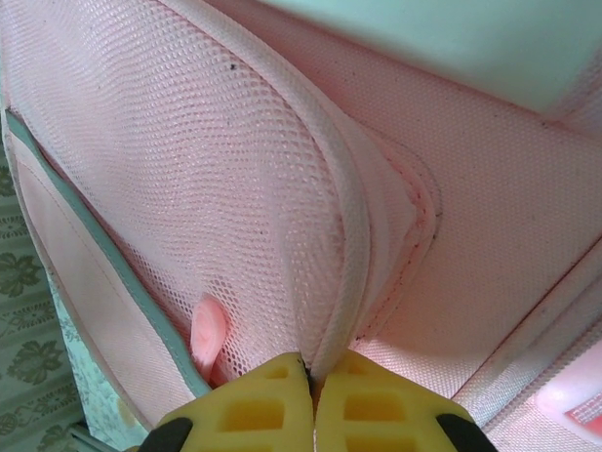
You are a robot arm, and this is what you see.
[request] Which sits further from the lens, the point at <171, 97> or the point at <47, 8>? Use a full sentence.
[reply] Comparing the point at <47, 8> with the point at <171, 97>, the object at greater depth is the point at <47, 8>.
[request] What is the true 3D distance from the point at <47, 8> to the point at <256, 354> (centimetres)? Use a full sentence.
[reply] Between the point at <47, 8> and the point at <256, 354>, the distance is 14.7 cm.
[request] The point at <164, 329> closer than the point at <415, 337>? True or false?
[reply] false
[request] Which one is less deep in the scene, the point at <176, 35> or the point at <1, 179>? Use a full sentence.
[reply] The point at <176, 35> and the point at <1, 179> differ in depth, and the closer of them is the point at <176, 35>.
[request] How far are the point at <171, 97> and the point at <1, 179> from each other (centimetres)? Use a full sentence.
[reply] The direct distance between the point at <171, 97> and the point at <1, 179> works out to 62.7 cm.
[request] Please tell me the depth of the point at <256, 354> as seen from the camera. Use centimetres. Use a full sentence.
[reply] Along the camera's viewing axis, the point at <256, 354> is 11.7 cm out.
